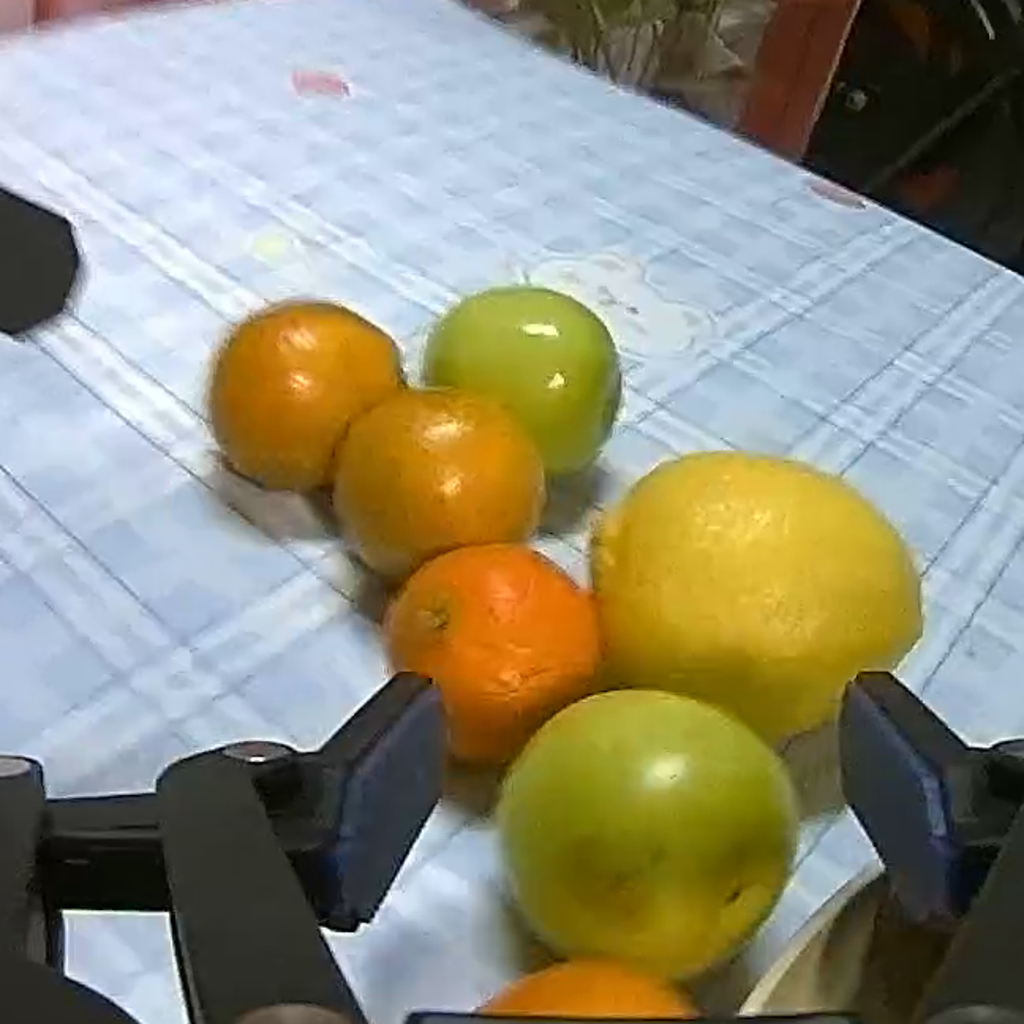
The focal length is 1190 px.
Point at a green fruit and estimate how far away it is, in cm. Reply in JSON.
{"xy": [640, 814], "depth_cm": 15.0}
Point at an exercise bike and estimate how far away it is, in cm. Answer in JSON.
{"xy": [991, 101], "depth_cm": 110.2}
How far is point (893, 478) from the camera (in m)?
0.31
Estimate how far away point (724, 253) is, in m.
0.40
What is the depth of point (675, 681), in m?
0.20
